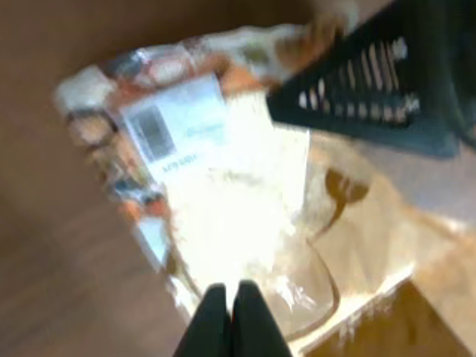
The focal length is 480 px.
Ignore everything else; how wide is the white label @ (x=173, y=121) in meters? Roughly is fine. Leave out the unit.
0.04

